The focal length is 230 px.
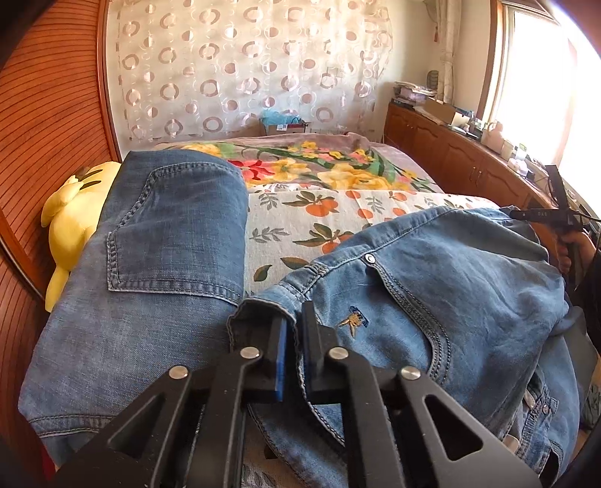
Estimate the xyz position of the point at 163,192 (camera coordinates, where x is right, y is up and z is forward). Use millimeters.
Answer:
(-113, 51, 170)

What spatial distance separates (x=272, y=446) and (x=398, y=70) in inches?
95.79

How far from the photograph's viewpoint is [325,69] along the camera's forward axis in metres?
1.417

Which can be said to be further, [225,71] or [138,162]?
[225,71]

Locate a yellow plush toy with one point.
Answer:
(75, 210)

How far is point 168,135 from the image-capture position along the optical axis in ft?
4.883

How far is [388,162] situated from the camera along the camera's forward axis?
1091mm

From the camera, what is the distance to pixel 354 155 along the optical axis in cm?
107.8

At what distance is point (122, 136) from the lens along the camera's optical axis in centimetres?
132.2

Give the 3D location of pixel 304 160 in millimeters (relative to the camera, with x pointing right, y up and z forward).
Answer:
(42, 409, 970)

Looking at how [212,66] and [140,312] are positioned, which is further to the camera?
[212,66]

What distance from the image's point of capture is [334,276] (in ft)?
0.533

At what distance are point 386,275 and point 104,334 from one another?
7.69 inches

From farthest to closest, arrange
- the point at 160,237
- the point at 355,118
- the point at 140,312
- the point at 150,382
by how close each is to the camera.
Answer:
the point at 355,118
the point at 160,237
the point at 140,312
the point at 150,382

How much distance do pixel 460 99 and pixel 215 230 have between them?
7.376 ft

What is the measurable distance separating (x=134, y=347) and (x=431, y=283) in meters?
0.207

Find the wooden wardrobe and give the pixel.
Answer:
(45,113)

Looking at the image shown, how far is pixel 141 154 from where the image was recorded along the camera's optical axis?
18.0 cm

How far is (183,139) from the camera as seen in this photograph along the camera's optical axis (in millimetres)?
1558
